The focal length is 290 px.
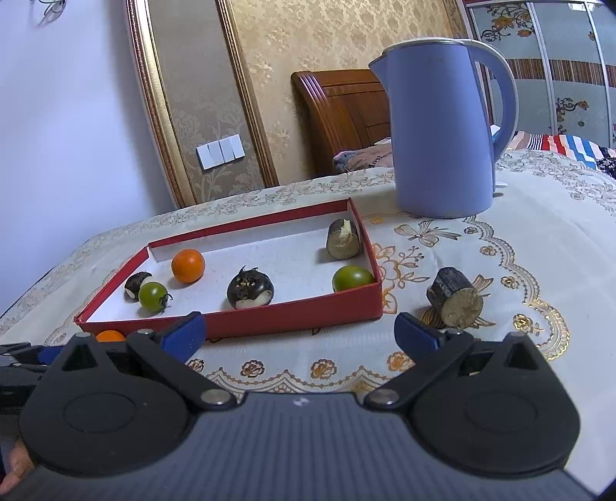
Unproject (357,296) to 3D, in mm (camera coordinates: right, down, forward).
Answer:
(40, 36, 199)

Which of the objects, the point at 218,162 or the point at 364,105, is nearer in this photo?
the point at 218,162

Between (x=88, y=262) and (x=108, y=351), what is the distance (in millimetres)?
620

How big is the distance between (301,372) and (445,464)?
0.16 metres

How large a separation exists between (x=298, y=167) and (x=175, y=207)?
0.55 metres

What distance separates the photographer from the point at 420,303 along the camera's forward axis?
21.3 centimetres

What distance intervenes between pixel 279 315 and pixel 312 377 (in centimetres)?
5.4

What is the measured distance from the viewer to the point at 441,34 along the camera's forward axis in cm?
168.8

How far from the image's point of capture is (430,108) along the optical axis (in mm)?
287

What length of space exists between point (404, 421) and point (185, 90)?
1.08 metres

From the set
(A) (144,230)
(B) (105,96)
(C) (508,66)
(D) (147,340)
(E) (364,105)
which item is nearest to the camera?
(D) (147,340)

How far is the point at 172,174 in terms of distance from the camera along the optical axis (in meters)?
0.89

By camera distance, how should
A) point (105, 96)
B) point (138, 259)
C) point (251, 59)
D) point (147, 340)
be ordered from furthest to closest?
1. point (251, 59)
2. point (105, 96)
3. point (138, 259)
4. point (147, 340)

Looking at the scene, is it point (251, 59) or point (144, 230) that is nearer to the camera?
point (144, 230)

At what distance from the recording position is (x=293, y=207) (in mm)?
492

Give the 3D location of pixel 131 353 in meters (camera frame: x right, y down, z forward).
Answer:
(-0.053, 0.034, 0.073)

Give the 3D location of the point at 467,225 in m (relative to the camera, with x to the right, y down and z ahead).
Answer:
(0.197, -0.024, 0.299)

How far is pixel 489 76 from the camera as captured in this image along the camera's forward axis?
2270mm

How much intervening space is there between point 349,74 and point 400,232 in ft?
4.03

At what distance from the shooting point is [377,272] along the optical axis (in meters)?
0.21

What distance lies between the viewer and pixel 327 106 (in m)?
1.14

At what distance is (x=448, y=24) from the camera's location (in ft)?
5.67

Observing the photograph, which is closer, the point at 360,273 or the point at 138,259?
the point at 360,273
